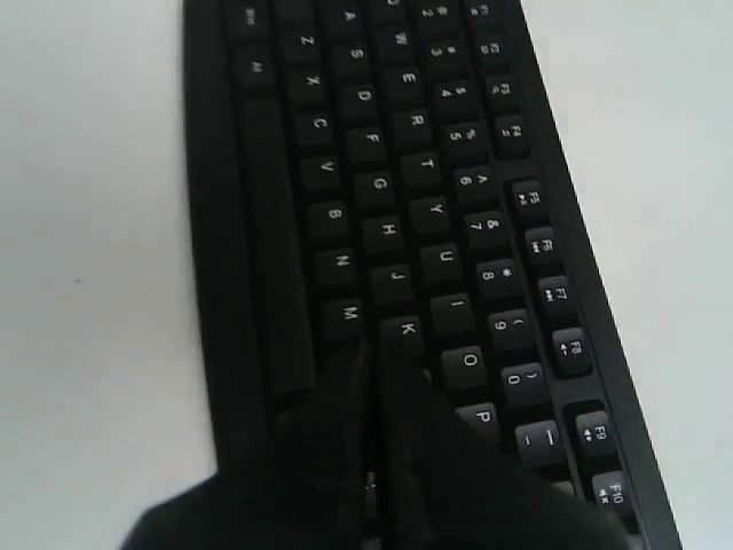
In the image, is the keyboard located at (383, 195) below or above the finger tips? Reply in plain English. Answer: In the image, the keyboard located at (383, 195) is above the finger tips.
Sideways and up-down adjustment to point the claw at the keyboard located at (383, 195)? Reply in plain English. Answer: The planar move that aligns the end effector with the keyboard located at (383, 195) is 6 mm right and 19 mm up.
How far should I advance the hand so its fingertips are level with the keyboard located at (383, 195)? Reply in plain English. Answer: Moving straight along its axis, the tool tip reaches the level of the keyboard located at (383, 195) after 106 mm.
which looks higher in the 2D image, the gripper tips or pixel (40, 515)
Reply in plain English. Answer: The gripper tips are higher in the 2D image.
